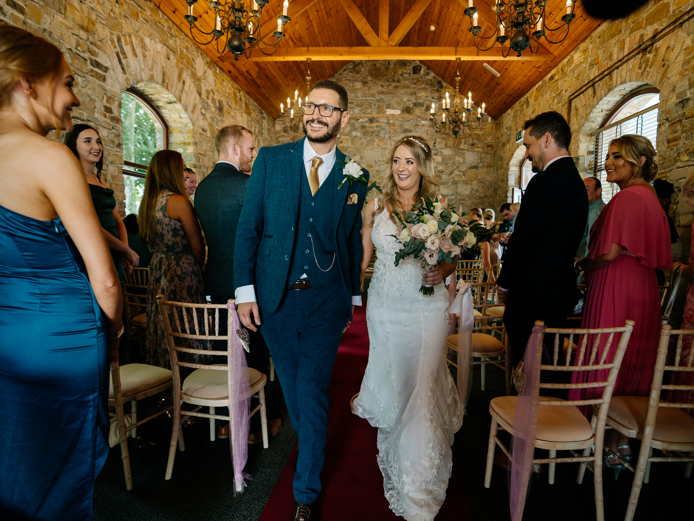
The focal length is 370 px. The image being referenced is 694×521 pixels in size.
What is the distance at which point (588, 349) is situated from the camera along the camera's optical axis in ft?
8.16

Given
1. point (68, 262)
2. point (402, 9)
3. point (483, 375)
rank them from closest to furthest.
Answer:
point (68, 262), point (483, 375), point (402, 9)

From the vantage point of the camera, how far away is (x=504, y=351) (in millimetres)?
3247

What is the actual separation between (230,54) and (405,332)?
7014mm

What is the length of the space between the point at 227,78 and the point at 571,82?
661 centimetres

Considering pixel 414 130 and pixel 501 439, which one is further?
pixel 414 130

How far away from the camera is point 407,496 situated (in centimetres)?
195

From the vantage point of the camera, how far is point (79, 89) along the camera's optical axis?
13.2 ft

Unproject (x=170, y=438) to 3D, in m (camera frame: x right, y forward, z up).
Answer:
(-1.27, 2.72, -1.28)

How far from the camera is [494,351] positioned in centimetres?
307

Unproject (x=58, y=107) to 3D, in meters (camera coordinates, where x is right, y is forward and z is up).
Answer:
(-0.95, 1.26, 0.51)

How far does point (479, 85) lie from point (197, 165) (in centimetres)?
731

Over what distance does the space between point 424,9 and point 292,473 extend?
9.12 metres

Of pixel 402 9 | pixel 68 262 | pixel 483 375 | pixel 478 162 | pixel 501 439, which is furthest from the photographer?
pixel 478 162

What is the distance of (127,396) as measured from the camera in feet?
7.14

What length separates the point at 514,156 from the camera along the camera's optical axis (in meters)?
9.15

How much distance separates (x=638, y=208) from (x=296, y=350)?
2269 millimetres

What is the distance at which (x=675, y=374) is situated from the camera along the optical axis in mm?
2421

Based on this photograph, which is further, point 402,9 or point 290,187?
point 402,9

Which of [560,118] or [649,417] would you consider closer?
[649,417]

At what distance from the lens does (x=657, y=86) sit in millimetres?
4253

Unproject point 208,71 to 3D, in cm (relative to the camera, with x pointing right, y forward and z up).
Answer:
(-258, 706, 354)

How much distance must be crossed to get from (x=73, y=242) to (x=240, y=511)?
1633 millimetres
